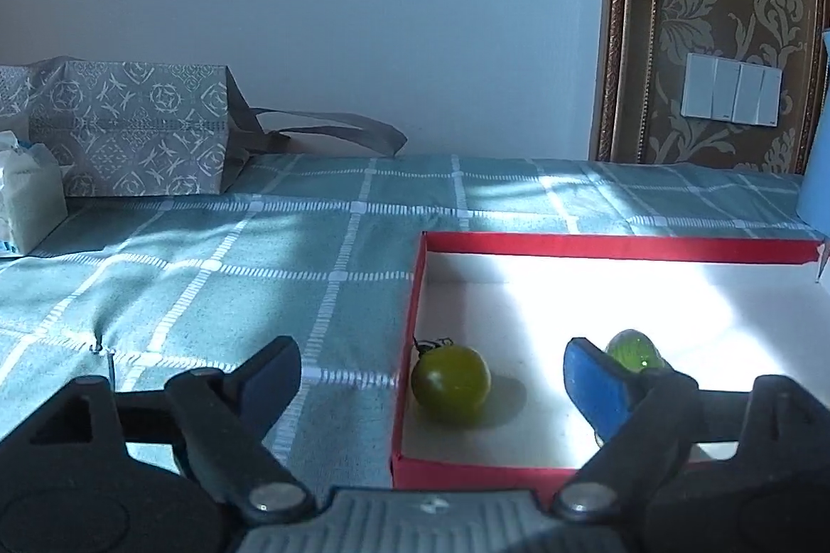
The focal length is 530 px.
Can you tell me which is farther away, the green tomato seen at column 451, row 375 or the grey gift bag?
The grey gift bag
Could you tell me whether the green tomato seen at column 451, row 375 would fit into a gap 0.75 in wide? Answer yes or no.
No
